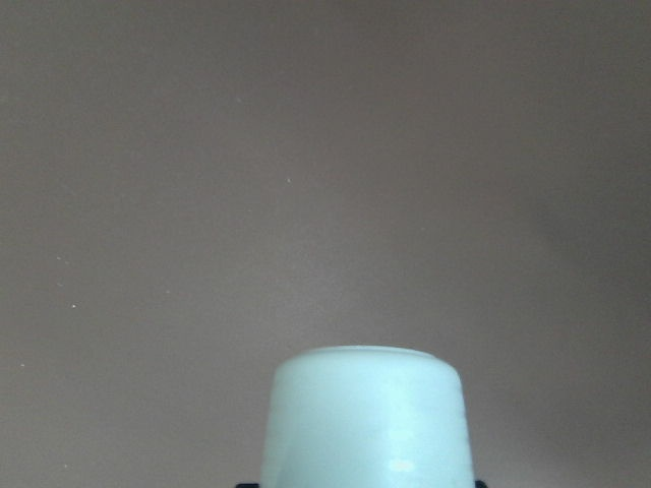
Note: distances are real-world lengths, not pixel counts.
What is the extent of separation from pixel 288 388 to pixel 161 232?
0.148m

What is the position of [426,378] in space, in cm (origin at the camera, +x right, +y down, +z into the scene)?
(2.4, 3.1, 11.2)

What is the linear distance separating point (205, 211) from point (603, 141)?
0.559 feet

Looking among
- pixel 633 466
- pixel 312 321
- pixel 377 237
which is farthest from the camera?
pixel 633 466

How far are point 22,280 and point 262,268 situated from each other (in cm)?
14.8

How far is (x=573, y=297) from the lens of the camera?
0.242m

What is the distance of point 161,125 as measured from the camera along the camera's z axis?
194mm

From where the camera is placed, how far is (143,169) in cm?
21.1

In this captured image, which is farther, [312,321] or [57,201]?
[312,321]

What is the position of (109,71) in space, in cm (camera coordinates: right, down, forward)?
(-8.2, -6.6, 17.8)

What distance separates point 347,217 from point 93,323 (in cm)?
19.2

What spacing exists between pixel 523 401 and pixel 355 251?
6.94 inches

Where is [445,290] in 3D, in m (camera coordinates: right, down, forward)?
(0.062, 0.023, 0.248)

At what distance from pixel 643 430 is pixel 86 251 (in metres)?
0.380

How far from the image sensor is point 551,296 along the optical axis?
0.243 m

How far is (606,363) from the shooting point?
0.279m

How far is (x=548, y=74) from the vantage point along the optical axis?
0.535 ft

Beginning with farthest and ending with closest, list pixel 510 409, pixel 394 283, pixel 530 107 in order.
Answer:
pixel 510 409 → pixel 394 283 → pixel 530 107

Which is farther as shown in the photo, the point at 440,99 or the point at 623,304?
the point at 623,304

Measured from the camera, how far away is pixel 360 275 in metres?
0.246

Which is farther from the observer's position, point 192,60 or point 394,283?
point 394,283

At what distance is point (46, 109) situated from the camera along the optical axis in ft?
0.633

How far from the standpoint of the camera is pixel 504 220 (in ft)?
0.692
